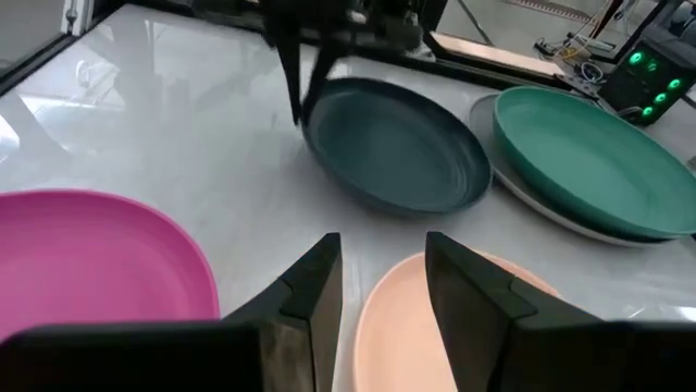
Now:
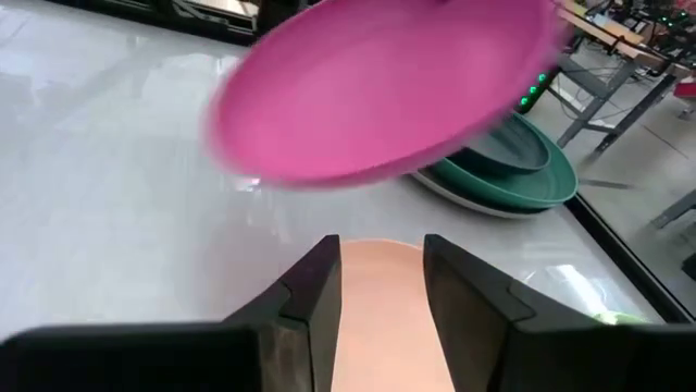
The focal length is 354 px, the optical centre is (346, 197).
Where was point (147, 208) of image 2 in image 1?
[268, 201]
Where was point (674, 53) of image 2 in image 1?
out of view
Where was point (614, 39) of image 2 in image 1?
out of view
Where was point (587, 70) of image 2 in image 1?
out of view
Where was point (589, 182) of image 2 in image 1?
out of view
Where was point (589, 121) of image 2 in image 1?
out of view
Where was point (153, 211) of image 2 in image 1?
[273, 205]
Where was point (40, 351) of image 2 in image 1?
on the gripper
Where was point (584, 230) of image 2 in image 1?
out of view
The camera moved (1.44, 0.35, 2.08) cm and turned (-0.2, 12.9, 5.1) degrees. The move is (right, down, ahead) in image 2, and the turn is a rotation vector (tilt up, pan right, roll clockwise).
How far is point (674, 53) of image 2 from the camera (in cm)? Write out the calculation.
Same point in image 1: out of view, so can't triangulate
Depth by eye ≈ 264.7 cm
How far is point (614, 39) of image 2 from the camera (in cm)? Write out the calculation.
Same point in image 1: out of view, so can't triangulate
Depth by eye ≈ 258.6 cm
